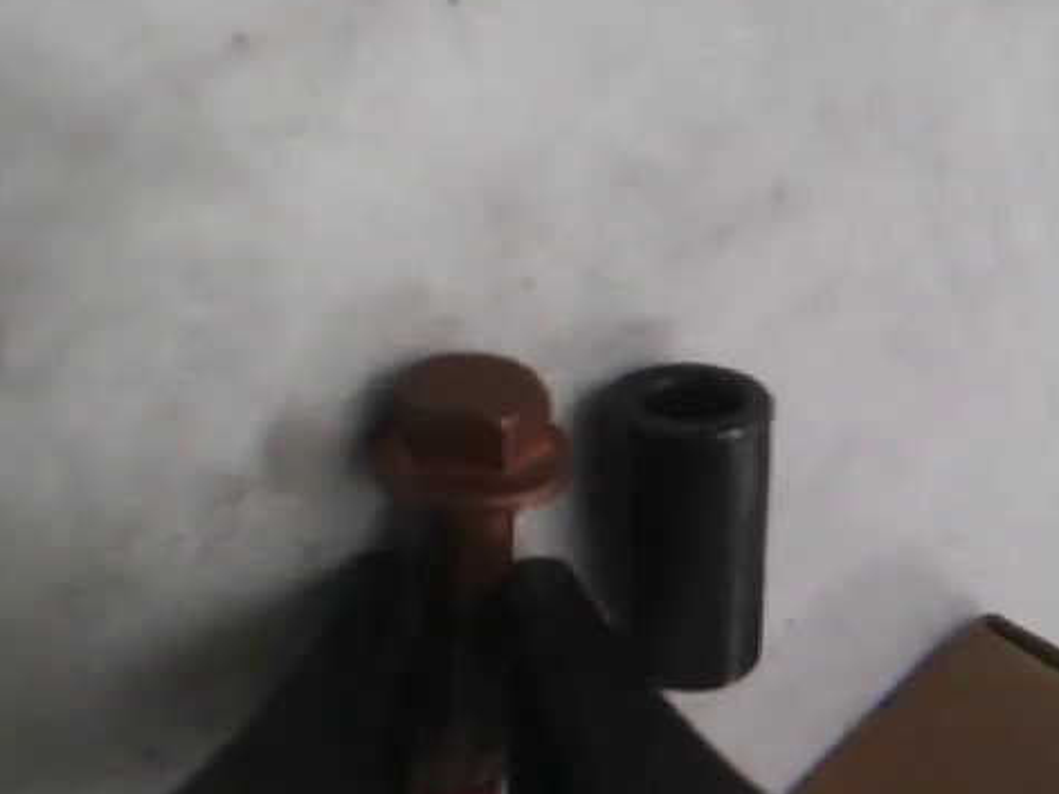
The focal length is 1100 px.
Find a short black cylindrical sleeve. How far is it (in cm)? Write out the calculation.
Pixel: (689, 518)
Opposite edges: (684, 365), (684, 687)
Size in pixels = 687 - 365 = 322 px
Physical size ≈ 3.4 cm
Distance from the camera = focal length * physical size / size in pixels = 1100 * 3.4 / 322 = 11.6 cm
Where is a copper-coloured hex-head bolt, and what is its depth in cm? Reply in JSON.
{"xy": [462, 437], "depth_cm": 10.0}
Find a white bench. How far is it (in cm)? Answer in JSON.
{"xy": [84, 115], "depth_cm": 8.6}
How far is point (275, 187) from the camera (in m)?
0.094
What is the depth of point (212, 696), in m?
0.106
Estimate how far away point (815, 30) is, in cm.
11.5
